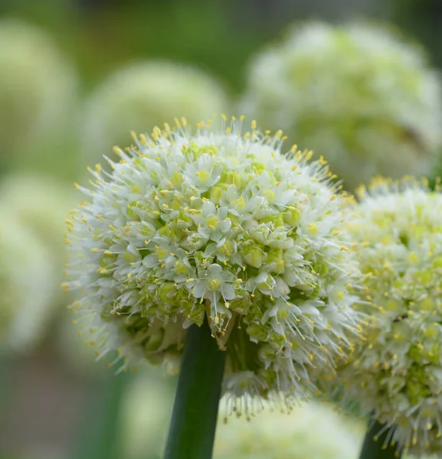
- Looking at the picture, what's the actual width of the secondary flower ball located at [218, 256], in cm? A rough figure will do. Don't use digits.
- six centimetres
